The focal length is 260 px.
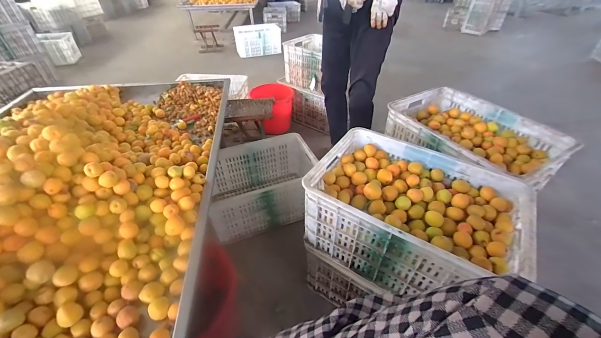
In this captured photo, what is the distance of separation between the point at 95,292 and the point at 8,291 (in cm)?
14.8

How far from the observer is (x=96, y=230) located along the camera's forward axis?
0.67 metres

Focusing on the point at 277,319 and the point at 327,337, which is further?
the point at 277,319

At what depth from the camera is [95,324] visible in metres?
0.56

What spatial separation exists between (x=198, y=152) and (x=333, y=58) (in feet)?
2.62

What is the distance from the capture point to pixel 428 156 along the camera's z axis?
32.19 inches

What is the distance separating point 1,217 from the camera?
0.57m

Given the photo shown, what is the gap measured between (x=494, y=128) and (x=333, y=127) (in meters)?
0.79

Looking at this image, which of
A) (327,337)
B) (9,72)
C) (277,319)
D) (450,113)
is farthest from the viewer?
(9,72)

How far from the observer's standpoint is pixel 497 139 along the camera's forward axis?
96.7 centimetres

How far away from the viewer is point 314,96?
181.4cm

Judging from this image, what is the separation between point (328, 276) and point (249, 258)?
41.3 centimetres

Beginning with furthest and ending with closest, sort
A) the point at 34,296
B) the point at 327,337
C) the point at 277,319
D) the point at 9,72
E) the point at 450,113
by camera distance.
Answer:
the point at 9,72 > the point at 450,113 > the point at 277,319 > the point at 34,296 > the point at 327,337

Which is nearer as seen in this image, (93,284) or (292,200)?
(93,284)

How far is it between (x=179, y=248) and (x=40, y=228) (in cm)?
31.3

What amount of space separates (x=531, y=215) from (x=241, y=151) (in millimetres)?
1144

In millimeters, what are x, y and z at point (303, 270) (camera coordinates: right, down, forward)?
(11, 442, 1143)

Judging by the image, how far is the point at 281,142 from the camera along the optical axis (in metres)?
1.42

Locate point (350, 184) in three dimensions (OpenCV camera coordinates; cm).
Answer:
(15.1, 4.7, 80.1)

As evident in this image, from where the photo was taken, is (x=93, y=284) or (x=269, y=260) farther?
(x=269, y=260)

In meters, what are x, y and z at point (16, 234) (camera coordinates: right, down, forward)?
(-0.648, 0.149, 0.600)

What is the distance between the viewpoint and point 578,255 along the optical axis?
1110mm

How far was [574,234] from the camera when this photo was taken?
1137mm
